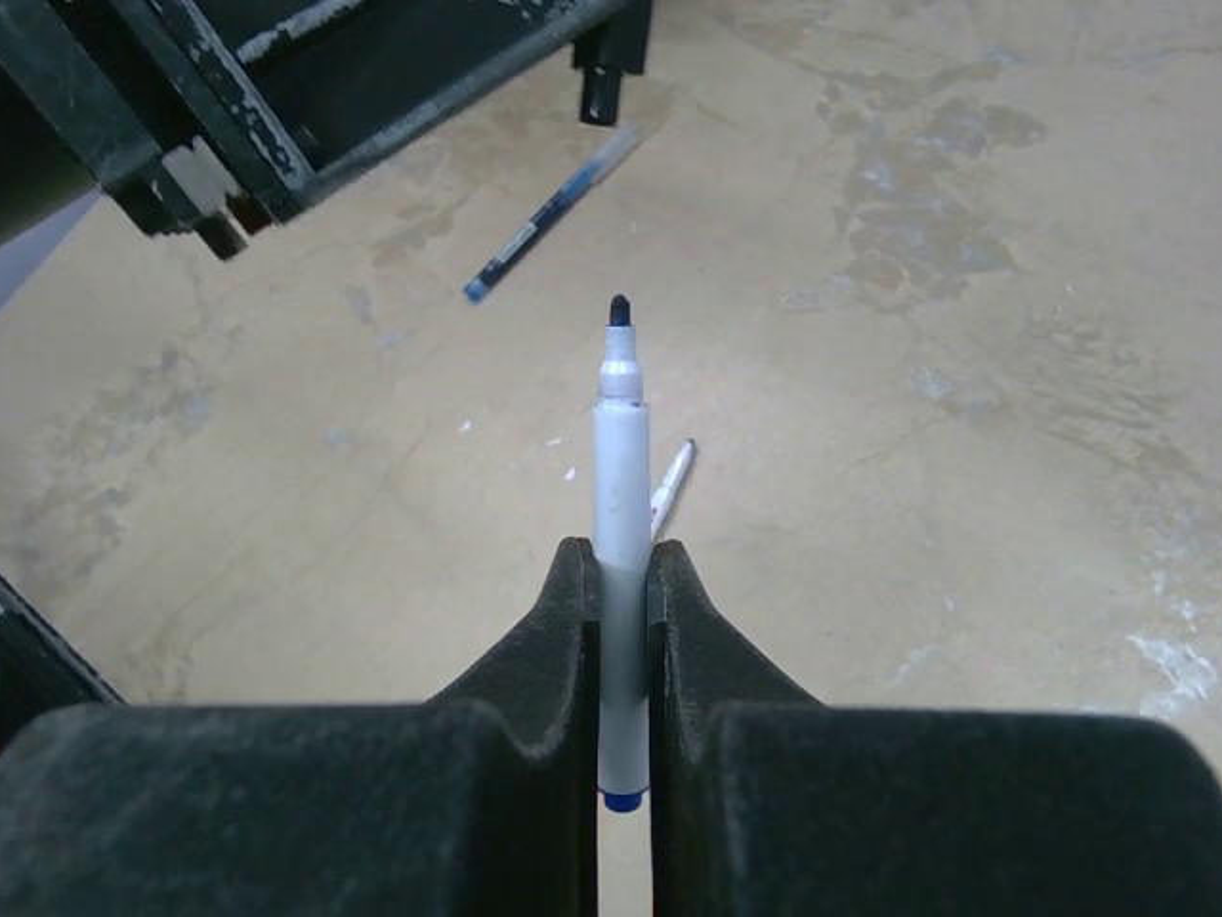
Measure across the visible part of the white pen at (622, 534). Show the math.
Actual size ≈ 7.9 cm
Edge pixels: (622, 297), (622, 810)
Size in the image = 810 − 297 = 513 px
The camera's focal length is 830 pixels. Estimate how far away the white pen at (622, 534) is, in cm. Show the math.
Distance = focal length × actual size / size in the image = 830 × 7.9 / 513 = 12.8 cm
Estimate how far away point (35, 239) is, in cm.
63.2
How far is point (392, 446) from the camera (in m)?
0.47
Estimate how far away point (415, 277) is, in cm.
51.1
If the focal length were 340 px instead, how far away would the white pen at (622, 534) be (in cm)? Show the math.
Distance = focal length × actual size / size in the image = 340 × 7.9 / 513 = 5.2 cm
